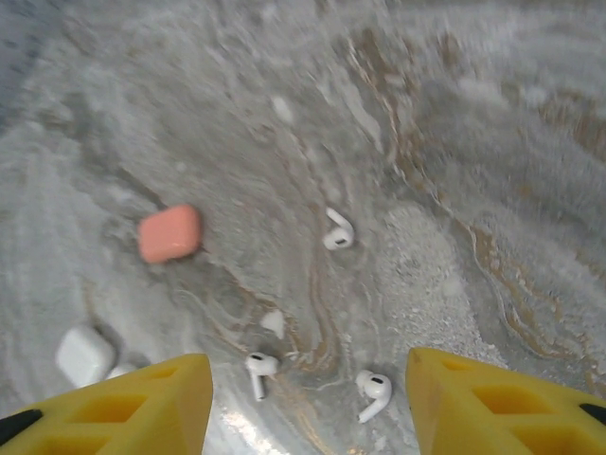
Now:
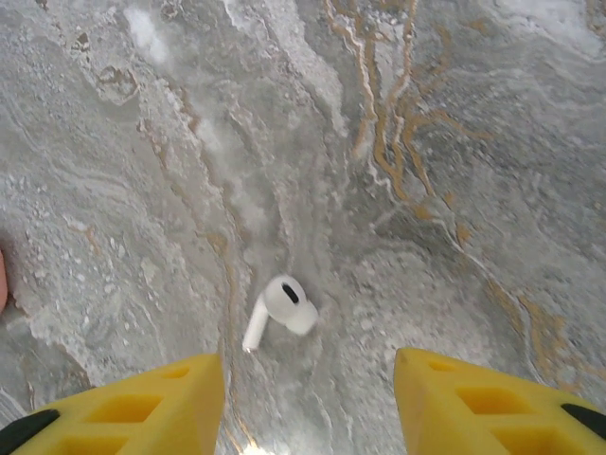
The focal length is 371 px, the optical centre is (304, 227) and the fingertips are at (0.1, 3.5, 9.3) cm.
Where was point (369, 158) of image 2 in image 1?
[393, 161]
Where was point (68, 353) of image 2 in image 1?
[228, 270]
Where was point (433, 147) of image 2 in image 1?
[426, 155]
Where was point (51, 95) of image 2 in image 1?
[229, 139]
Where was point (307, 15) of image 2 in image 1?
[364, 96]
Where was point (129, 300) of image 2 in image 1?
[264, 240]
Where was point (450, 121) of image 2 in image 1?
[435, 142]
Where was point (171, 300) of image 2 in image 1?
[287, 238]
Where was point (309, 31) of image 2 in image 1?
[364, 103]
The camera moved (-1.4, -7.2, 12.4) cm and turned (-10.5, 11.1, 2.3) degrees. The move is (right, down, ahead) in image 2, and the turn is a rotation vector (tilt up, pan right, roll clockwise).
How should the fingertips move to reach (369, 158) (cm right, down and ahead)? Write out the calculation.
In image 1: (393, 161)
Lens distortion: small
Without the rotation = (393, 161) rotated by (10.5, -11.1, -2.3) degrees = (318, 88)
Parallax in y = 88 - 158 = -70 px
Pixels from centre = 88 - 227 = -139 px
Depth = (focal length * move down - pixels from centre * move ahead) / parallax = (371 * (-7.2) - (-139) * 12.4) / (-70) = (-2671.2 - (-1723.6)) / (-70) = -947.6 / (-70) = 13.5 cm
Right of the camera = (x - centre x) * depth / focal length = (369 - 304) * 13.5 / 371 = 2.4 cm
Down from the camera = (y - centre y) * depth / focal length = (158 - 227) * 13.5 / 371 = -2.5 cm
Offset = (right, down, depth) - fingertips = (2.4, -2.5, 13.5) - (0.1, 3.5, 9.3) = (2.3, -6.0, 4.2) cm
Would the fingertips close on that exact spot? no
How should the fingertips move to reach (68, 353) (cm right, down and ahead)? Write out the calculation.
In image 1: (228, 270)
Lens distortion: small
Without the rotation = (228, 270) rotated by (10.5, -11.1, -2.3) degrees = (150, 207)
Parallax in y = 207 - 353 = -146 px
Pixels from centre = 207 - 227 = -20 px
Depth = (focal length * move down - pixels from centre * move ahead) / parallax = (371 * (-7.2) - (-20) * 12.4) / (-146) = (-2671.2 - (-248)) / (-146) = -2423.2 / (-146) = 16.6 cm
Right of the camera ≈ -10.7 cm
Down from the camera ≈ 5.7 cm
Offset = (right, down, depth) - fingertips = (-10.7, 5.7, 16.6) - (0.1, 3.5, 9.3) = (-10.8, 2.2, 7.3) cm
Would the fingertips close on that exact spot? no
